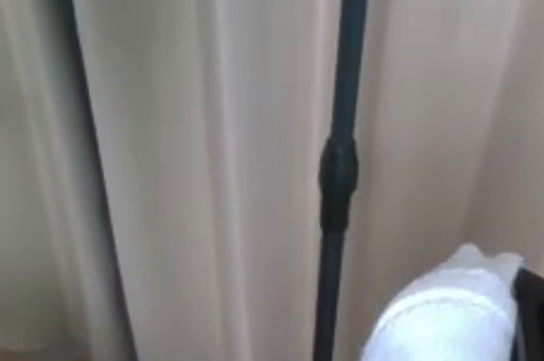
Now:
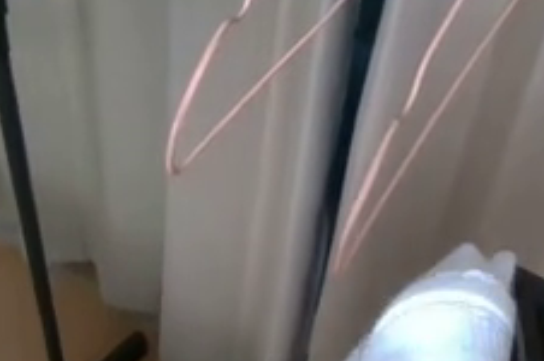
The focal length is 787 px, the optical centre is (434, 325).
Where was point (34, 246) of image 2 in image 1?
out of view
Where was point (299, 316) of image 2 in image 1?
[107, 248]
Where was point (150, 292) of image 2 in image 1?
out of view
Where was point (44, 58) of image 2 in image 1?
out of view
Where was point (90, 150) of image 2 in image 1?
out of view
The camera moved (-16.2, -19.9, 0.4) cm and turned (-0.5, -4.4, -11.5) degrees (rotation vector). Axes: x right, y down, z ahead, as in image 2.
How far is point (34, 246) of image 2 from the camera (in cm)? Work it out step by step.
Same point in image 1: out of view, so can't triangulate
Depth by eye ≈ 106.3 cm
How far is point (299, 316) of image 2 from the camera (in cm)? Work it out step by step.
Same point in image 1: (107, 248)
Lens distortion: small
With the camera's turn undone = (107, 248) rotated by (0.5, 4.4, 11.5) degrees = (197, 187)
Disparity in y = 187 - 316 = -129 px
Pixels from centre = 187 - 325 = -138 px
Depth = (focal length × move down - pixels from centre × move ahead) / disparity = (787 × (-19.9) - (-138) × 0.4) / (-129) = (-15661.3 - (-55.2)) / (-129) = -15606.1 / (-129) = 121.0 cm
